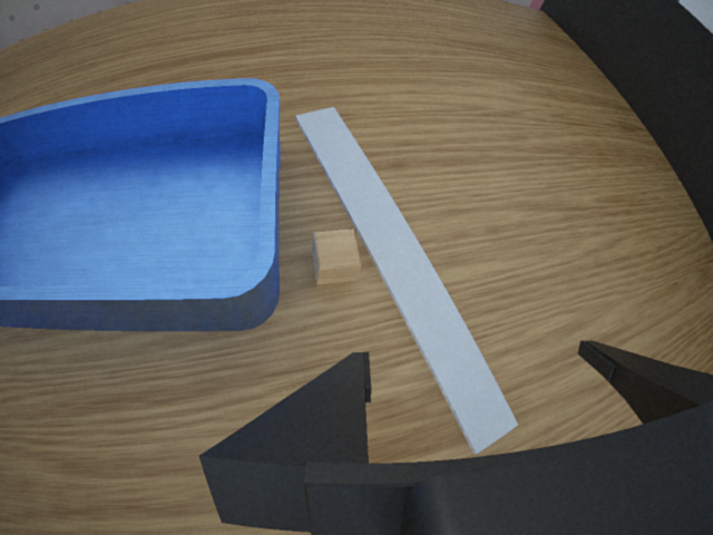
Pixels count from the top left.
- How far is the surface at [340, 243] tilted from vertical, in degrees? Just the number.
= 90
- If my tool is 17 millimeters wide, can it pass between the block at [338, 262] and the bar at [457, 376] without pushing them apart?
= no
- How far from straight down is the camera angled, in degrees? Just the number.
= 26
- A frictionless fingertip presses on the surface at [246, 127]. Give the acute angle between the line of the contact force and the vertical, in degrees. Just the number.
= 90
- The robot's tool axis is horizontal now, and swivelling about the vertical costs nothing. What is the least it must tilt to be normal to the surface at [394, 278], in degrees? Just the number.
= 90
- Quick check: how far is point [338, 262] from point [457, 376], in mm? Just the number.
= 100
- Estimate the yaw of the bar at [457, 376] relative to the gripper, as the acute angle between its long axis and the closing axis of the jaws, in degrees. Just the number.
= 64
